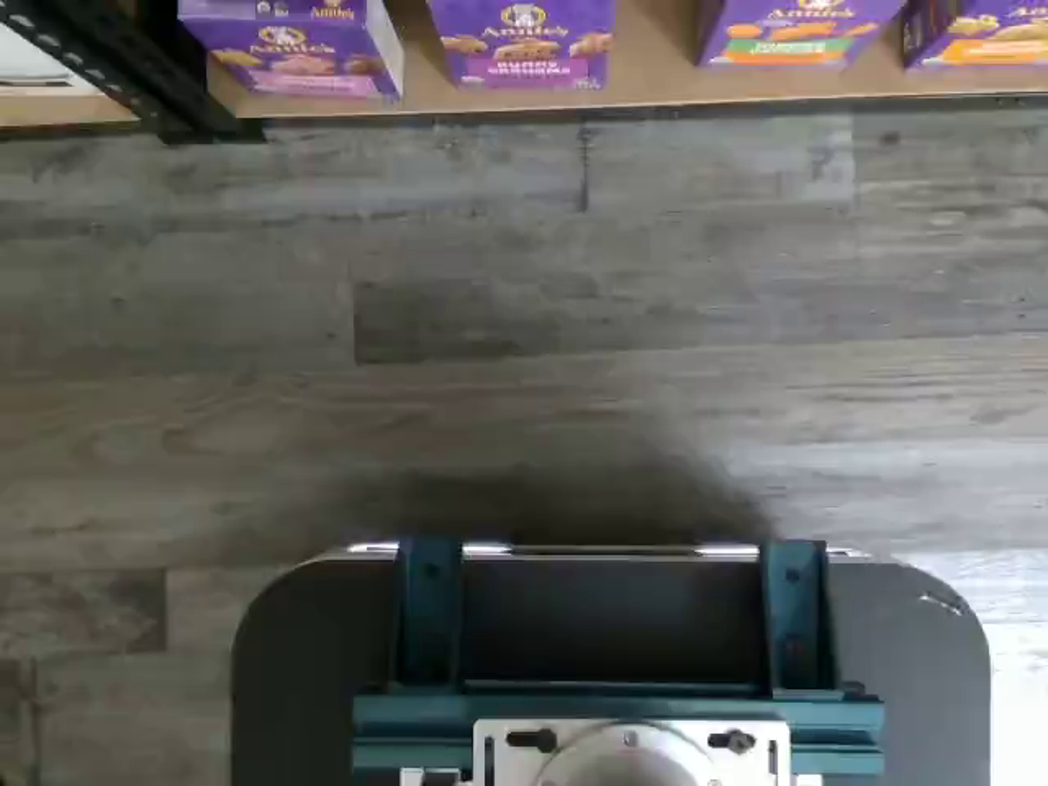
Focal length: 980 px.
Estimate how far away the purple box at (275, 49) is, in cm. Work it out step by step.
Physical size: about 15.9 cm
Endpoints: (207, 49), (400, 49)
Size in the image = 400 - 207 = 193 px
Depth = focal length * physical size / size in the image = 980 * 15.9 / 193 = 80.7 cm
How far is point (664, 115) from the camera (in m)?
0.985
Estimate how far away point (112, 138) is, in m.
1.006
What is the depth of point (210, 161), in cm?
100.2
